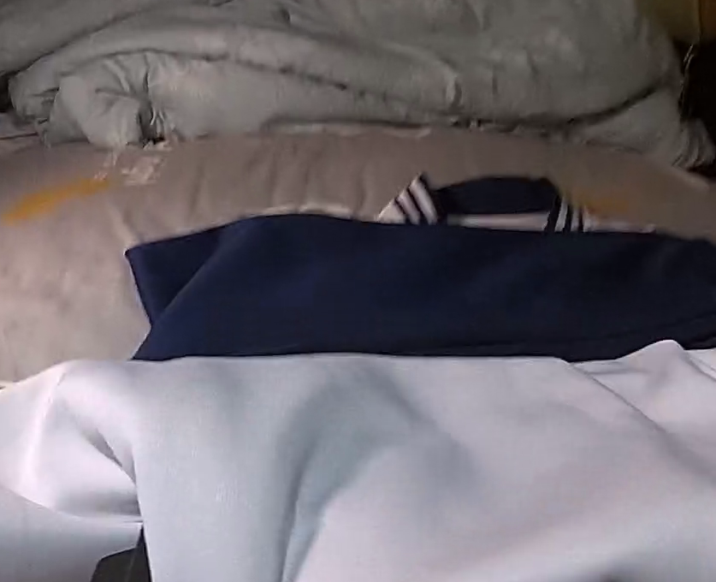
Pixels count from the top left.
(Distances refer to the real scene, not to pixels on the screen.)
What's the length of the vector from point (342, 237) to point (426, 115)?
0.452 meters

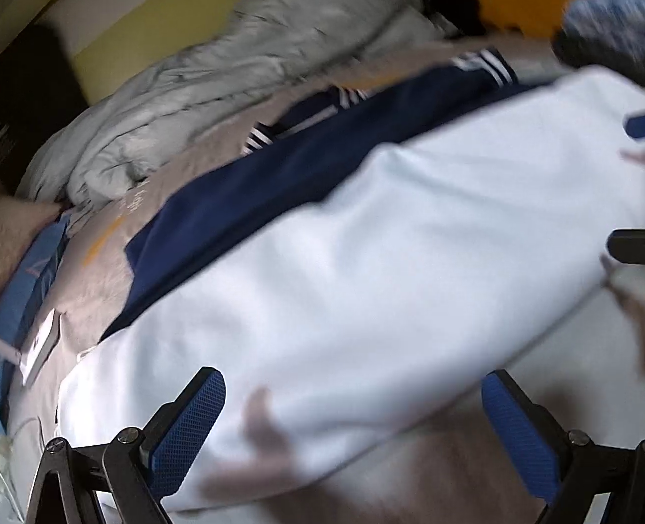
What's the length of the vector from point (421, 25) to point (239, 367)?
0.861 meters

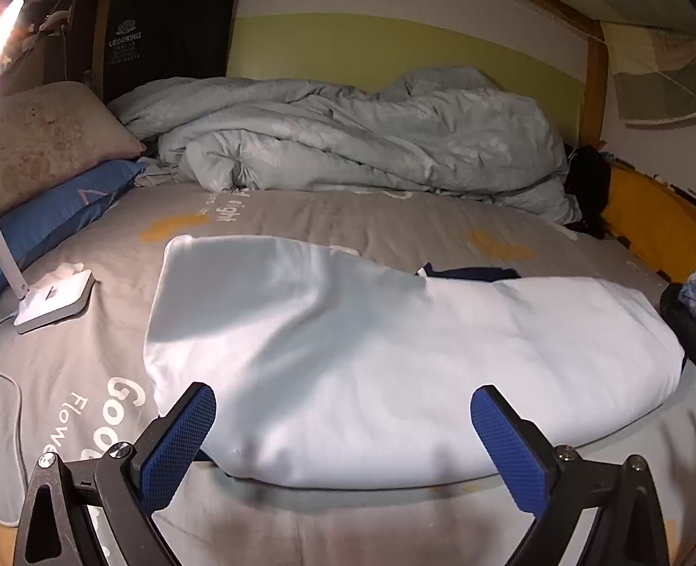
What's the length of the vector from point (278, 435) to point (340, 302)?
0.120 meters

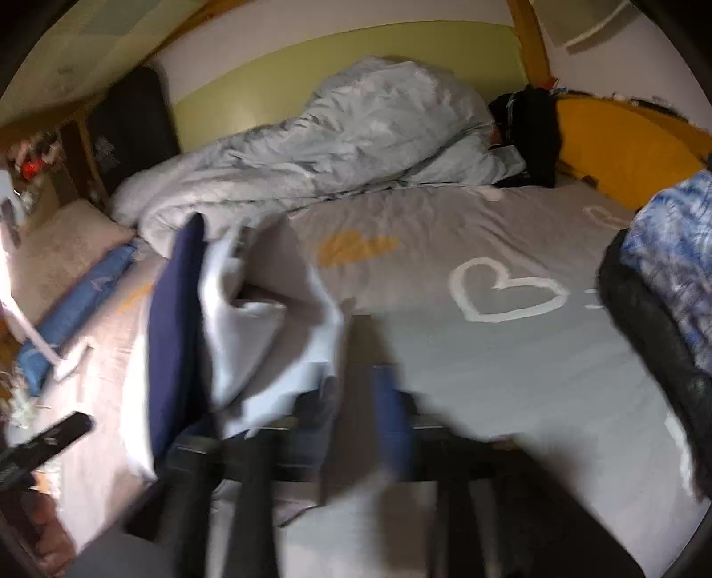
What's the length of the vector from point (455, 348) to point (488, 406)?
0.066 meters

